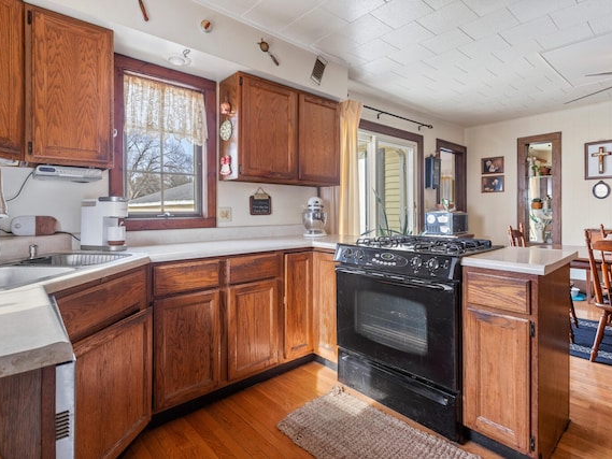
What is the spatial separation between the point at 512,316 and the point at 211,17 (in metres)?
2.38

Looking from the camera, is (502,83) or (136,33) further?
(502,83)

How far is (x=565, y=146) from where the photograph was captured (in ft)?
15.3

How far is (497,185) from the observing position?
5.23 metres

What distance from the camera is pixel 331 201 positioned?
3.26 m

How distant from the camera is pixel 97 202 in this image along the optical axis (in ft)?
6.33

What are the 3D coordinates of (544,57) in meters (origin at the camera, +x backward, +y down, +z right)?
(-3.02, -1.48, 2.05)

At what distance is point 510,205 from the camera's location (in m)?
5.13

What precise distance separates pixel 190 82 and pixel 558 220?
15.9 ft

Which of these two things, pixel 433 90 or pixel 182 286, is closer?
pixel 182 286

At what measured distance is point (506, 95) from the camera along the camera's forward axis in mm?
3986

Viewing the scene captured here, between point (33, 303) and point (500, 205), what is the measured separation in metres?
5.67

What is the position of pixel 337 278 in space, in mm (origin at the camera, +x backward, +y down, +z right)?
(-2276, 322, 202)

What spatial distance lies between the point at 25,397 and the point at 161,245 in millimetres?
1840

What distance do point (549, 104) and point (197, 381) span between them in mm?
4962

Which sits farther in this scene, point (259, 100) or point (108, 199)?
point (259, 100)

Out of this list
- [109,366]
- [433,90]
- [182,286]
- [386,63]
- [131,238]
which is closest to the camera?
[109,366]

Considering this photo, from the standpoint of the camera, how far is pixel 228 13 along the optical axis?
2259 mm

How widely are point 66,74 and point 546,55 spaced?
354cm

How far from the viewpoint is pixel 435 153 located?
479 centimetres

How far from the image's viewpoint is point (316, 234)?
9.56ft

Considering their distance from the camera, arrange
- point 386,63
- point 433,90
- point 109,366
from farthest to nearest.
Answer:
point 433,90 → point 386,63 → point 109,366

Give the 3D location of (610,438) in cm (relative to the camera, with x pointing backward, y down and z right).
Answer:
(-172, 102, 149)
